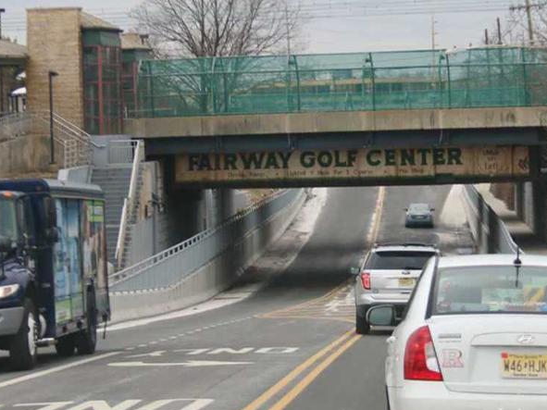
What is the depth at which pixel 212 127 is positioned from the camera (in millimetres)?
56661

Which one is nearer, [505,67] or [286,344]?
[286,344]

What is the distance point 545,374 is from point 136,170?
150ft

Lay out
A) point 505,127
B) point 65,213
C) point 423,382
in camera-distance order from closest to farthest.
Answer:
point 423,382
point 65,213
point 505,127

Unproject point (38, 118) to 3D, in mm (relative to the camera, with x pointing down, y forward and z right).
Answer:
(-3686, 58537, -10051)

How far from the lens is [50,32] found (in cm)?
6076

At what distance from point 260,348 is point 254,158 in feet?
116

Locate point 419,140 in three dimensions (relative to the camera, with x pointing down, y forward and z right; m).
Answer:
(-2.68, 55.70, 6.04)

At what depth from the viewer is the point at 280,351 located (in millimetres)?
23053

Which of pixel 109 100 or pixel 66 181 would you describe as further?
pixel 109 100

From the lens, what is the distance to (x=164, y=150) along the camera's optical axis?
5799cm

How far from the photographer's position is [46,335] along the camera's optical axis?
20.4 m

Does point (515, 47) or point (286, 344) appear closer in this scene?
point (286, 344)

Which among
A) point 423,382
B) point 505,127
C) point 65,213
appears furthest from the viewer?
point 505,127

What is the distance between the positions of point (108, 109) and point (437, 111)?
637 inches

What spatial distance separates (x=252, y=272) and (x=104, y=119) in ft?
35.9

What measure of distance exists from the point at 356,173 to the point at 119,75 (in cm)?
1221

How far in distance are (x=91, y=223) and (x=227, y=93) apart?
3395 cm

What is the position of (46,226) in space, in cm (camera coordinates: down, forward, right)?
(32, 2027, -336)

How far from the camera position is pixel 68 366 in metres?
20.4

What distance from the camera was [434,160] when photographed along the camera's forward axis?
57.7 metres

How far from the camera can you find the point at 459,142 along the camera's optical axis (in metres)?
55.7

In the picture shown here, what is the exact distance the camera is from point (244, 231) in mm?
68800
